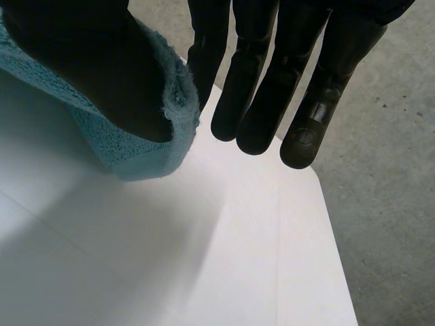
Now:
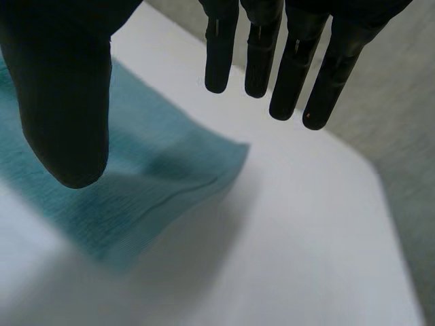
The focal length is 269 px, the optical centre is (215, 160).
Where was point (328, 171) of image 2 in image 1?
[277, 170]
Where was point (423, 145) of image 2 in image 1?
[354, 155]
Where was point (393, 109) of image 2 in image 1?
[332, 121]
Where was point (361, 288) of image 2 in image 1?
[302, 266]
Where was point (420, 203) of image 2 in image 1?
[351, 206]
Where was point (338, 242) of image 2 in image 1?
[284, 228]
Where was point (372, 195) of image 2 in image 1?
[313, 195]
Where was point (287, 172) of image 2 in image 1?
[241, 166]
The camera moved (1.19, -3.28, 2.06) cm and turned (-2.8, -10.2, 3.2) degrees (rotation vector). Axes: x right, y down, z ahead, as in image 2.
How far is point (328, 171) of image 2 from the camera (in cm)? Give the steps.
Match in image 1: (277, 170)
Lens distortion: small
Without the rotation = (277, 170) rotated by (2.8, 10.2, -3.2) degrees = (330, 152)
Shift in y = 152 − 171 = -19 px
Pixels from centre = 152 − 160 = -8 px
Depth = (focal length × move down − pixels from centre × move ahead) / shift = (269 × (-3.28) − (-8) × 2.06) / (-19) = (-882.32 − (-16.48)) / (-19) = -865.84 / (-19) = 45.6 cm
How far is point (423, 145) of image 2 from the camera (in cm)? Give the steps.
Match in image 1: (354, 155)
Lens distortion: small
Without the rotation = (354, 155) rotated by (2.8, 10.2, -3.2) degrees = (421, 130)
Shift in y = 130 − 145 = -15 px
Pixels from centre = 130 − 160 = -30 px
Depth = (focal length × move down − pixels from centre × move ahead) / shift = (269 × (-3.28) − (-30) × 2.06) / (-15) = (-882.32 − (-61.8)) / (-15) = -820.52 / (-15) = 54.7 cm
